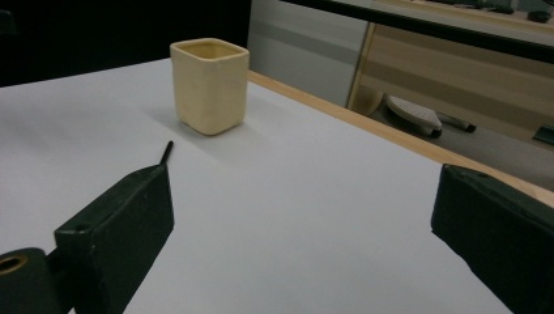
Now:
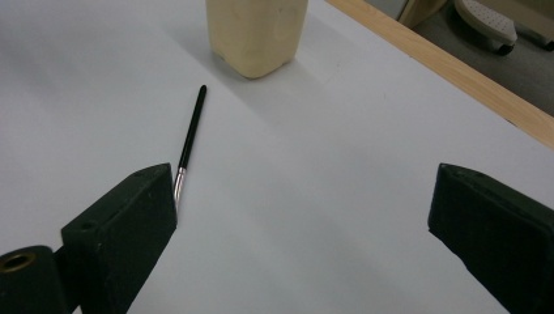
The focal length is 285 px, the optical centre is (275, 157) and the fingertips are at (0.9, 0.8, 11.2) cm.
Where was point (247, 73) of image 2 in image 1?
[205, 131]
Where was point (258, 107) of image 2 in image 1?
[217, 154]
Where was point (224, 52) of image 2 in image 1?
[187, 118]
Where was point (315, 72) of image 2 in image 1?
[261, 130]
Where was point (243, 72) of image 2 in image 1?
[202, 130]
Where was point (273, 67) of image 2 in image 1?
[226, 126]
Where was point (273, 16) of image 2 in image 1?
[221, 84]
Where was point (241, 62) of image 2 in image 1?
[200, 121]
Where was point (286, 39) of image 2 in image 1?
[233, 101]
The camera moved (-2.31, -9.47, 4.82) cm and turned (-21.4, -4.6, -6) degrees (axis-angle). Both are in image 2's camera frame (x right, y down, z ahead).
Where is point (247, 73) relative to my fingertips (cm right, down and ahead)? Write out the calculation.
In image 1: (205, 131)
Lens distortion: small
With the camera's turn undone = (205, 131) rotated by (21.4, 4.6, 6) degrees = (232, 9)
Parallax in y = 9 − 73 = -64 px
Pixels from centre = 9 − 157 = -148 px
Depth = (focal length × move down − pixels from centre × move ahead) ÷ parallax = (285 × (-9.47) − (-148) × 4.82) ÷ (-64) = (-2698.95 − (-713.36)) ÷ (-64) = -1985.59 ÷ (-64) = 31.0 cm
Right of the camera = (x − centre x) × depth ÷ focal length = (247 − 275) × 31.0 ÷ 285 = -3.0 cm
Down from the camera = (y − centre y) × depth ÷ focal length = (73 − 157) × 31.0 ÷ 285 = -9.1 cm
Offset = (right, down, depth) − fingertips = (-3.0, -9.1, 31.0) − (0.9, 0.8, 11.2) = (-3.9, -9.9, 19.8) cm
Would closing now pinch that exact spot? no
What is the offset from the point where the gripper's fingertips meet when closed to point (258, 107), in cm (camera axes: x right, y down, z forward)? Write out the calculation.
In image 1: (217, 154)
Lens distortion: small
With the camera's turn undone = (217, 154) rotated by (21.4, 4.6, 6) degrees = (244, 37)
Parallax in y = 37 − 107 = -70 px
Pixels from centre = 37 − 157 = -120 px
Depth = (focal length × move down − pixels from centre × move ahead) ÷ parallax = (285 × (-9.47) − (-120) × 4.82) ÷ (-70) = (-2698.95 − (-578.4)) ÷ (-70) = -2120.55 ÷ (-70) = 30.3 cm
Right of the camera = (x − centre x) × depth ÷ focal length = (258 − 275) × 30.3 ÷ 285 = -1.8 cm
Down from the camera = (y − centre y) × depth ÷ focal length = (107 − 157) × 30.3 ÷ 285 = -5.3 cm
Offset = (right, down, depth) − fingertips = (-1.8, -5.3, 30.3) − (0.9, 0.8, 11.2) = (-2.7, -6.1, 19.1) cm
Would closing now pinch that exact spot? no
